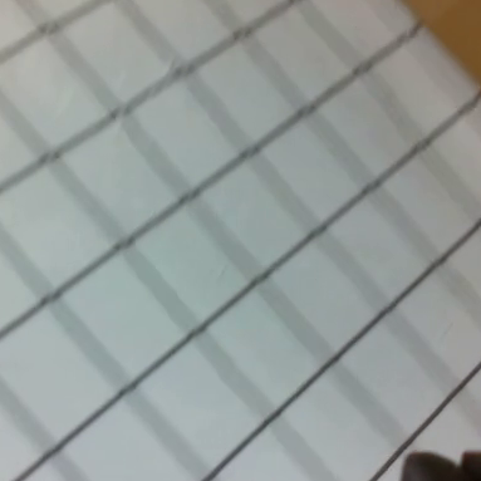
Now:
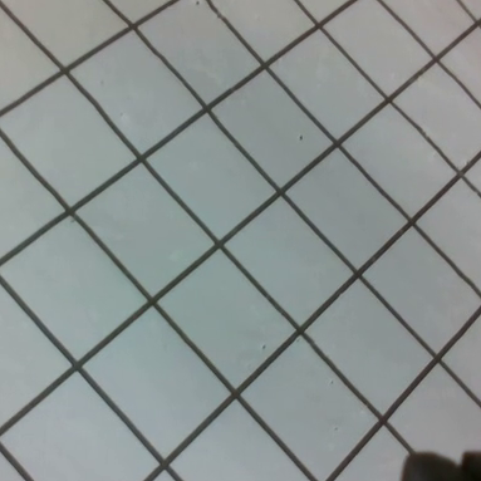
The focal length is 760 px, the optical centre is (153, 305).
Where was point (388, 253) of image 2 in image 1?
[306, 395]
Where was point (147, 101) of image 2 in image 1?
[64, 232]
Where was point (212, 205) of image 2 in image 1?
[125, 346]
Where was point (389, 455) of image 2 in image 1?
out of view
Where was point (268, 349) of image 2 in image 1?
out of view
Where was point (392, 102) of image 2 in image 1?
[324, 229]
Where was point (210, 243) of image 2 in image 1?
[119, 388]
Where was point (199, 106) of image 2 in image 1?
[118, 237]
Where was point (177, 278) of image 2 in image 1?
[81, 428]
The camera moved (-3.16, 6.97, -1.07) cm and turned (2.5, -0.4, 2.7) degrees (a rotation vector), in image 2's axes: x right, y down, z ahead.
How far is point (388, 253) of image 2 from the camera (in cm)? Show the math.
Same point in image 1: (306, 395)
Lens distortion: small
Without the rotation = (306, 395) rotated by (-2.5, 0.4, -2.7) degrees = (317, 421)
Parallax in y = 421 - 253 = 168 px
Pixels from centre = 421 - 305 = 116 px
Depth = (focal length × move down - pixels from centre × move ahead) / parallax = (760 × 6.97 - 116 × (-1.07)) / 168 = (5297.2 - (-124.12)) / 168 = 5421.32 / 168 = 32.3 cm
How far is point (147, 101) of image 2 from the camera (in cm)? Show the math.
Same point in image 1: (64, 232)
Lens distortion: small
Without the rotation = (64, 232) rotated by (-2.5, 0.4, -2.7) degrees = (67, 270)
Parallax in y = 270 - 101 = 169 px
Pixels from centre = 270 - 305 = -35 px
Depth = (focal length × move down - pixels from centre × move ahead) / parallax = (760 × 6.97 - (-35) × (-1.07)) / 169 = (5297.2 - 37.45) / 169 = 5259.75 / 169 = 31.1 cm
